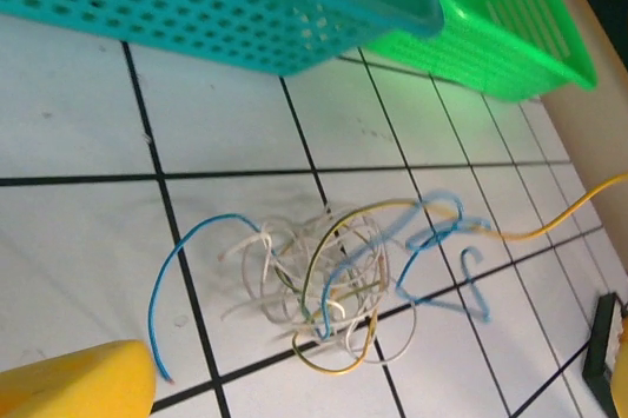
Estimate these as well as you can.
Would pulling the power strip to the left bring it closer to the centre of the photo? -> yes
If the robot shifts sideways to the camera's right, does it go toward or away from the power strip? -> toward
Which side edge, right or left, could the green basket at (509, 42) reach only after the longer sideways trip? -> left
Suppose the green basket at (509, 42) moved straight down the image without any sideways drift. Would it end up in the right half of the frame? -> yes
